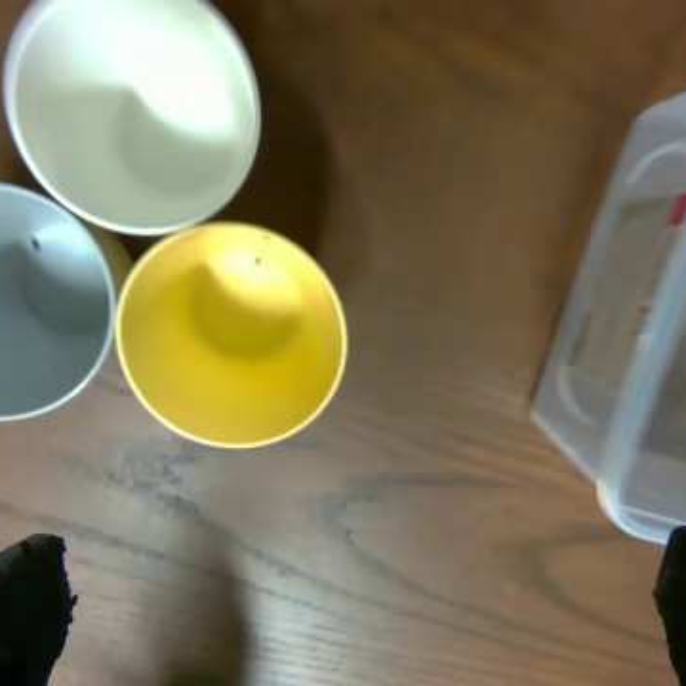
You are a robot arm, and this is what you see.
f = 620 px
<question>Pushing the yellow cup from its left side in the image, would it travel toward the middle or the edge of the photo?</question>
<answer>the middle</answer>
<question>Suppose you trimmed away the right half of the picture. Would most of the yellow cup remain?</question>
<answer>yes</answer>
